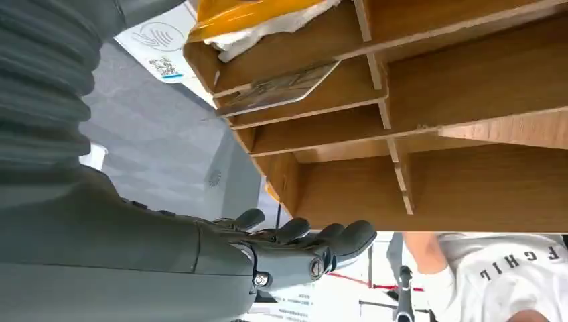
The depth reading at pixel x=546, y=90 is 12.9 centimetres.
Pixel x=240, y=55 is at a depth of 18.0 centimetres.
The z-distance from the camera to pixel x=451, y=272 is 85.2 centimetres.
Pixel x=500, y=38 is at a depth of 14.7 centimetres.
